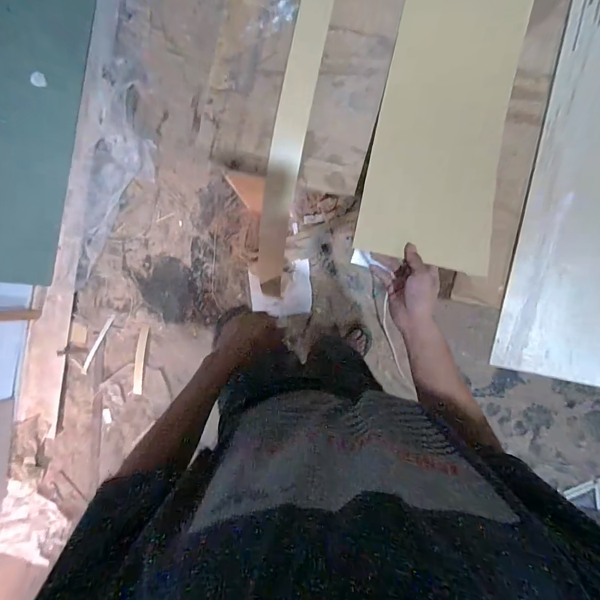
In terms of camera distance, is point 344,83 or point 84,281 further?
point 84,281

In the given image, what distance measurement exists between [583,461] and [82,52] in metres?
2.676

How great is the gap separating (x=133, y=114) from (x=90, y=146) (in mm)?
221

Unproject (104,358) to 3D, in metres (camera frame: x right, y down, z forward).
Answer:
(-0.858, 0.255, 1.505)

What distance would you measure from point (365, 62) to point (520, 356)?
59.6 cm

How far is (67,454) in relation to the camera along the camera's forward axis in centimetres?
155.6

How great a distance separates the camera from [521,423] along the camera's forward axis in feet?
4.958

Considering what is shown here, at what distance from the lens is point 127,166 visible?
1.450m

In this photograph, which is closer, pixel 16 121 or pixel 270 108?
pixel 270 108

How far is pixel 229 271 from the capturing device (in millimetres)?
1478

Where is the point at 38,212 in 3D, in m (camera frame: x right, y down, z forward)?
(-1.135, -0.382, 1.457)

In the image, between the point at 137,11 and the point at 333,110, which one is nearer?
the point at 333,110

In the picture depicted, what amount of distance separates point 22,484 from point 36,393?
1.349ft

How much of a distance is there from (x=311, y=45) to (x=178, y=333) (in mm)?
1203

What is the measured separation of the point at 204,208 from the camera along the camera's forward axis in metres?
1.465

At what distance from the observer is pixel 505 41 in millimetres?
553

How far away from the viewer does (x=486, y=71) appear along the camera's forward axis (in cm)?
55.6

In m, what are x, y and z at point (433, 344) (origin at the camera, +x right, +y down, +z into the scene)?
(0.179, 0.059, 0.490)

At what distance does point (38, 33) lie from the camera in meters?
1.290

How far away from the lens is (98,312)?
4.899 ft

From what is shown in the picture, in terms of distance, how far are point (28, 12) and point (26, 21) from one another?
34 mm
